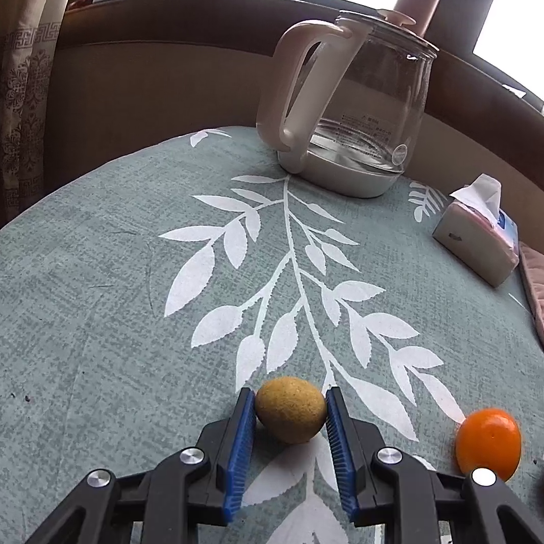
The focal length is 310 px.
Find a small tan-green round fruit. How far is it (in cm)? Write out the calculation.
Pixel: (292, 409)
Edges: (266, 382), (316, 432)
Apparent size = √((316 - 266)² + (432 - 382)²) = 71 px
Actual size ≈ 2.7 cm
Depth = focal length · actual size / apparent size = 310 · 2.7 / 71 = 11.8 cm
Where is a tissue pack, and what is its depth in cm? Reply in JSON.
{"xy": [473, 227], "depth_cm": 26.1}
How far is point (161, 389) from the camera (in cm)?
11.8
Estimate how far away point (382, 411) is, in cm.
14.3
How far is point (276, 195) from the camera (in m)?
0.238
